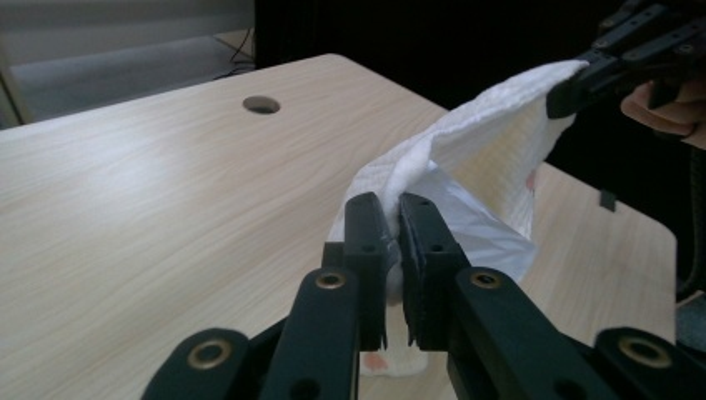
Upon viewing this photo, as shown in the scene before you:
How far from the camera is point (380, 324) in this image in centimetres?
7.8

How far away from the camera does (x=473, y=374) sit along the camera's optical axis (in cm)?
6.7

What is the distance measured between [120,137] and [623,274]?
1.805ft

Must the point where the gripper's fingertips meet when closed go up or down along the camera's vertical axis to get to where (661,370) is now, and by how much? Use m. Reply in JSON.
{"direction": "down", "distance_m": 0.018}

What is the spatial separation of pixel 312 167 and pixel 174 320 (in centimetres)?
21.3

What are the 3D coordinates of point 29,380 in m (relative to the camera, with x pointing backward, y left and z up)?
(-0.206, 0.185, -0.104)

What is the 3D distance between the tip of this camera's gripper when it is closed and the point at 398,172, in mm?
27

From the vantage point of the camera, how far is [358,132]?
0.482 metres

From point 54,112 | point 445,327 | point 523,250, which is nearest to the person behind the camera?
point 445,327

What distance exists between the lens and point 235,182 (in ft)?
1.185

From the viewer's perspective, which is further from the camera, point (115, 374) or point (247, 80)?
point (247, 80)

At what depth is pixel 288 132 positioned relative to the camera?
445 millimetres

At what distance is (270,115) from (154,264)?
249mm

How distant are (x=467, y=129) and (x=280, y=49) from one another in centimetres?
135.9

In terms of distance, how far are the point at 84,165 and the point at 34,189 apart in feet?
0.140

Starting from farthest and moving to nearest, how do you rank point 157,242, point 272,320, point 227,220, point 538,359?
point 227,220 > point 157,242 > point 272,320 > point 538,359

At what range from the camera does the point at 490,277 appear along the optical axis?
0.236 ft

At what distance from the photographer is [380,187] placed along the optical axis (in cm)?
13.4

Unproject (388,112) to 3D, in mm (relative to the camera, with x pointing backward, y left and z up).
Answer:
(-545, -57, 131)

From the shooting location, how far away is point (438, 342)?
78 mm

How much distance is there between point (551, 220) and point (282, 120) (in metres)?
0.352

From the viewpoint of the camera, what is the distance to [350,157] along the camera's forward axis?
436 millimetres

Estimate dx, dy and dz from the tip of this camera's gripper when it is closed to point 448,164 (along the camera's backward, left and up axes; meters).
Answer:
(-0.054, -0.034, 0.023)

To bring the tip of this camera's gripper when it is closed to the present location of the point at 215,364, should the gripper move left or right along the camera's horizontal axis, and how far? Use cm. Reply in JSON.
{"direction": "left", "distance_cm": 3.1}

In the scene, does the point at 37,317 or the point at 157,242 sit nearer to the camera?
the point at 37,317

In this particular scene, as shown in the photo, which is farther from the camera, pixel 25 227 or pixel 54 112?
pixel 54 112

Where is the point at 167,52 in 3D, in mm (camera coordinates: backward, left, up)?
(-1809, 930, 741)
